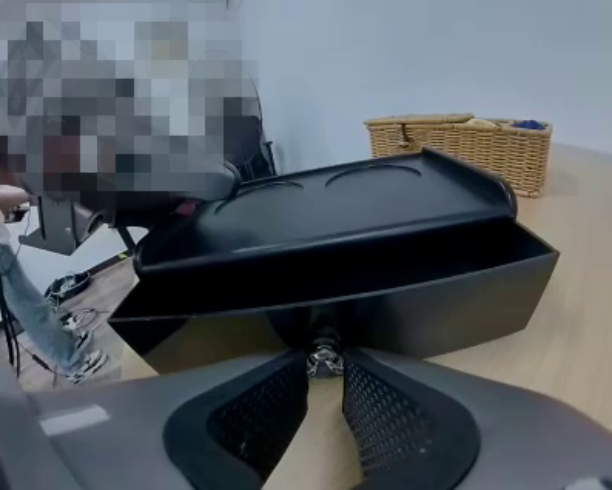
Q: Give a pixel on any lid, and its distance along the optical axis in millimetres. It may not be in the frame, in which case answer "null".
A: x=330, y=211, 151 mm
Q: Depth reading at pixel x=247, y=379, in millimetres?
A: 75 mm.
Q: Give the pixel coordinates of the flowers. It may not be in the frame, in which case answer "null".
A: null
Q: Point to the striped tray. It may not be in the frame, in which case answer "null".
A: null
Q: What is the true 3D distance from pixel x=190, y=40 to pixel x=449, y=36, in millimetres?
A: 2411 mm.
